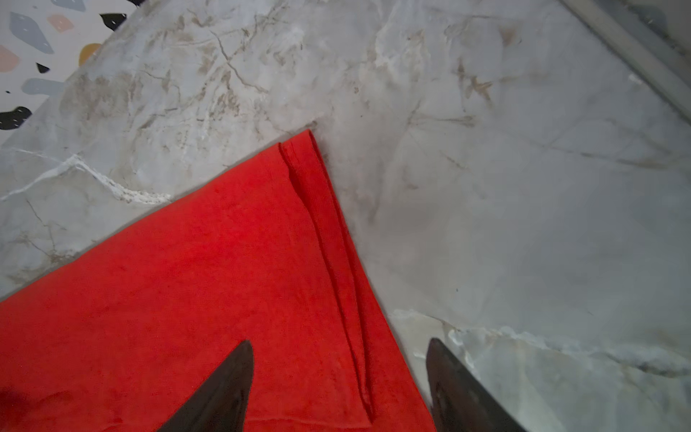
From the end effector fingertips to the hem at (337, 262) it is 2.6 in.
